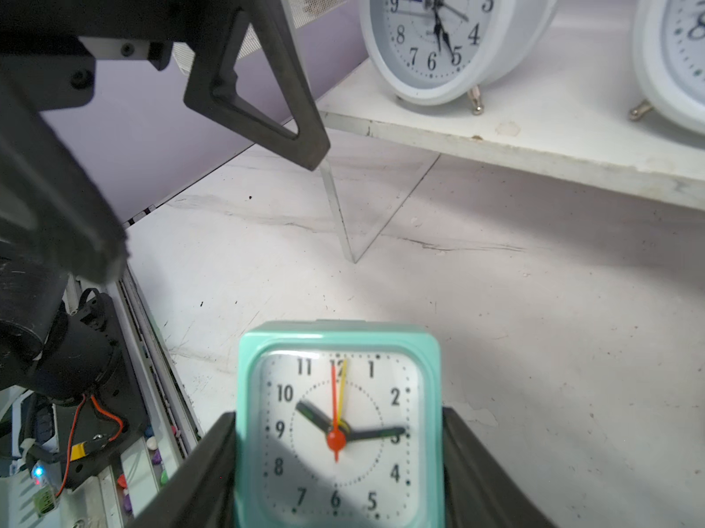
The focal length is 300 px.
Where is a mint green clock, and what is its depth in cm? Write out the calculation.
Position in the image: (338, 383)
Edge pixels: (235, 424), (441, 424)
Size in the image = 441 - 235 = 206 px
Physical size ≈ 5.8 cm
Depth = focal length · physical size / size in the image = 300 · 5.8 / 206 = 8.4 cm
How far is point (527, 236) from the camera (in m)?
0.301
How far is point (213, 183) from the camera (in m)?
0.495
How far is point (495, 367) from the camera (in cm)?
23.5
